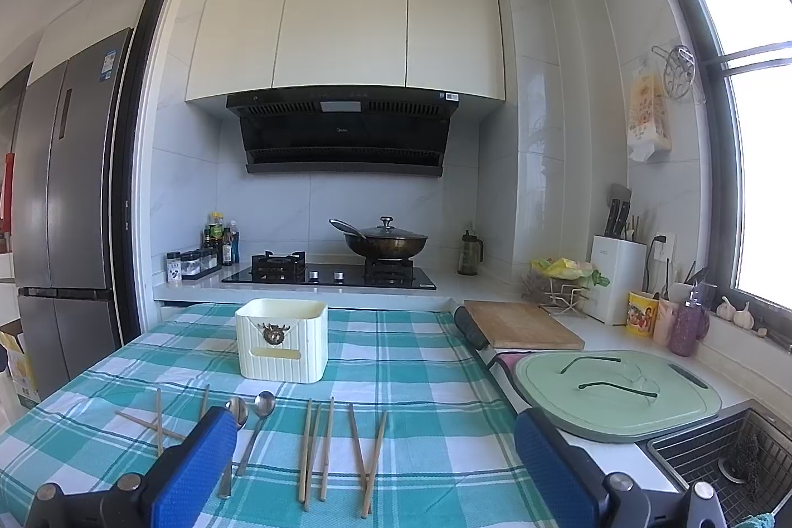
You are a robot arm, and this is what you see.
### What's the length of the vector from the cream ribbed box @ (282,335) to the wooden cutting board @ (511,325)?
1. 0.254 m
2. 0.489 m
2

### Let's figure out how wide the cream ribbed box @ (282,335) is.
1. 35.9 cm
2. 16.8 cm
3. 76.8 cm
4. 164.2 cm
2

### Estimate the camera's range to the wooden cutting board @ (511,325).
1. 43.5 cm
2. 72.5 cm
2

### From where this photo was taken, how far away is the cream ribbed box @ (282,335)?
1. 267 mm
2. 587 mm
2

